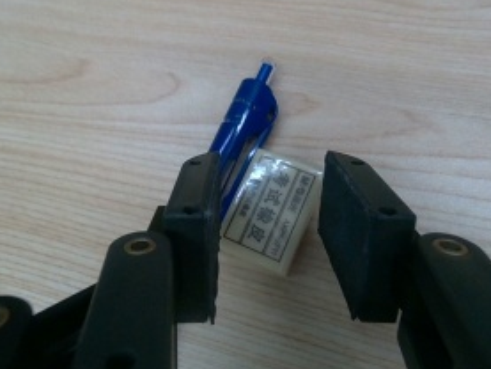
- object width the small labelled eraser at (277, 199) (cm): 2
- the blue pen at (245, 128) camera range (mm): 124
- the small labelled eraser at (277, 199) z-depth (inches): 4
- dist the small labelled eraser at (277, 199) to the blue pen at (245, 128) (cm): 3
